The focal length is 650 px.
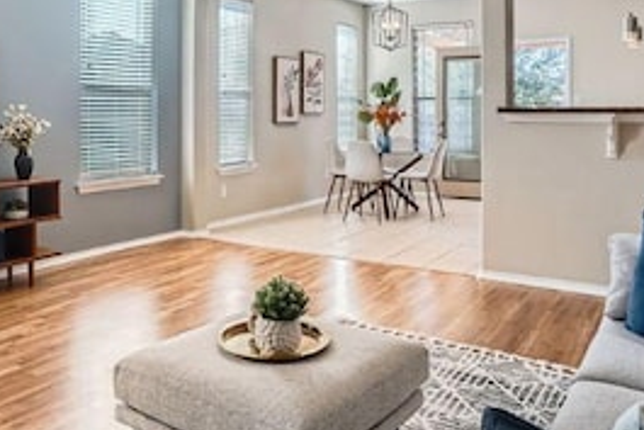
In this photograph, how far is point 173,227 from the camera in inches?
248

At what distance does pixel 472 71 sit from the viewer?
9.31 m

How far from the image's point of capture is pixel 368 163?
7090 mm

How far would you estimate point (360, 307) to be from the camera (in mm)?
4192

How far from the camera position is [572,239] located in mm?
4653

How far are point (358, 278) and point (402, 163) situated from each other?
3.88 m

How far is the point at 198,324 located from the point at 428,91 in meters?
6.70

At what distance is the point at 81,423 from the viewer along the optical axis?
262 centimetres

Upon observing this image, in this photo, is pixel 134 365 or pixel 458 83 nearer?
pixel 134 365

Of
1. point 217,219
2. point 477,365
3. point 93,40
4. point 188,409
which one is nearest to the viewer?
point 188,409

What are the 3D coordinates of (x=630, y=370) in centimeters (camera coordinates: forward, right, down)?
(205, 87, 42)

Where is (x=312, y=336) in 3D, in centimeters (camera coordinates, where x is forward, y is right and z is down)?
(231, -4, 39)

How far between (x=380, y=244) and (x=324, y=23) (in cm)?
364

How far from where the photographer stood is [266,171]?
746cm

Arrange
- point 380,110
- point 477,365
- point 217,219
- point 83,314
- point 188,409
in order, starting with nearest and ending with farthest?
point 188,409, point 477,365, point 83,314, point 217,219, point 380,110

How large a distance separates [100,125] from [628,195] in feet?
13.0

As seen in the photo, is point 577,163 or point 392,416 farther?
point 577,163

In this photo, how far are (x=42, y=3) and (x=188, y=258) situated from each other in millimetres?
2315

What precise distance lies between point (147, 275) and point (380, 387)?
9.94 feet

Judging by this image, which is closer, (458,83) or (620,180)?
(620,180)

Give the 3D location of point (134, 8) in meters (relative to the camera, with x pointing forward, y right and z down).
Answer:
(5.49, -1.68, -1.85)

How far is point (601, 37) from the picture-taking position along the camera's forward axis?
8164 mm

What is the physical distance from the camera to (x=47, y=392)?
287 cm
